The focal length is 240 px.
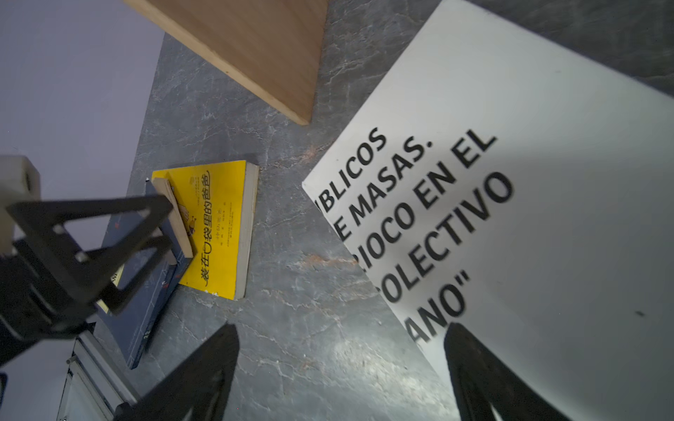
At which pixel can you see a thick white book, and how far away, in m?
(511, 182), 0.123 m

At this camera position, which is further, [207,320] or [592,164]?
[207,320]

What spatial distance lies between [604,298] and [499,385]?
78 millimetres

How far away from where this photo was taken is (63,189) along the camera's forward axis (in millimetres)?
399

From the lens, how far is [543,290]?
11.1 cm

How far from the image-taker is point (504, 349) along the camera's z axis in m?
0.115

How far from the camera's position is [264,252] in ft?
0.844

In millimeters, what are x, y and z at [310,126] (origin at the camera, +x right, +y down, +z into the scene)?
(-33, -76, 251)

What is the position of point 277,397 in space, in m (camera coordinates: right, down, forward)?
(-0.060, 0.172, 0.223)

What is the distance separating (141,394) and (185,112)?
15.50 inches

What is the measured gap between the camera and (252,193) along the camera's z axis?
27.1 cm

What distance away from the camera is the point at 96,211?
0.168m

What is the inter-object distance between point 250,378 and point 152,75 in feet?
1.766

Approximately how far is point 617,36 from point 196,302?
0.444 m

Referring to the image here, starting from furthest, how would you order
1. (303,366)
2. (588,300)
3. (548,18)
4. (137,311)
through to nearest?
(137,311) > (303,366) > (548,18) > (588,300)

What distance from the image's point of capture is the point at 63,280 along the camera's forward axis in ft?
0.462

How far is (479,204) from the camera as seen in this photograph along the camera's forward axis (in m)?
0.129

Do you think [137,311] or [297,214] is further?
[137,311]
